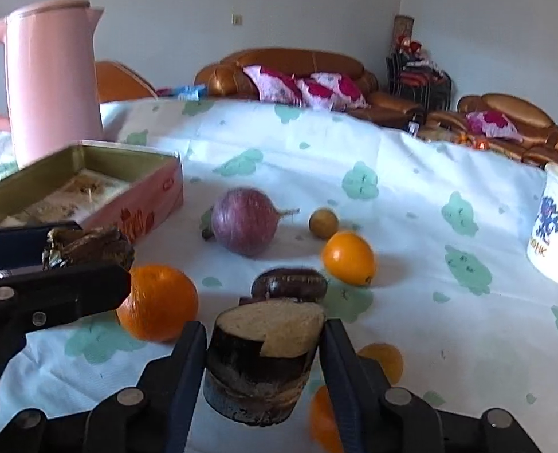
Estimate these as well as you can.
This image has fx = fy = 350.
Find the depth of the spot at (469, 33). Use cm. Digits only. 328.6
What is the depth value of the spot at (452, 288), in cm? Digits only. 24.4
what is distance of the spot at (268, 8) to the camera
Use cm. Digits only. 275.5
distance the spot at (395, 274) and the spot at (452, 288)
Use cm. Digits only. 4.7
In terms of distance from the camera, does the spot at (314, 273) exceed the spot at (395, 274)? no
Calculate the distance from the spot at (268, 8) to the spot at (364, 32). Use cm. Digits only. 142.3
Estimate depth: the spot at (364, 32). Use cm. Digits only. 361.1
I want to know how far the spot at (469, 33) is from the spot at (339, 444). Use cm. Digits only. 457.2
